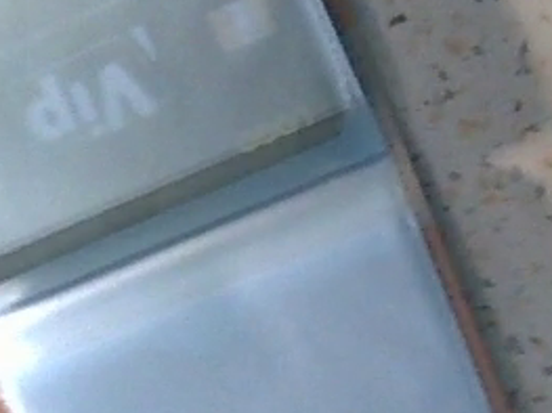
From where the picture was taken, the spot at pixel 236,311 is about 169 mm away.
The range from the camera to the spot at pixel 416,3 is 162 mm.
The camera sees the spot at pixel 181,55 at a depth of 162 mm.
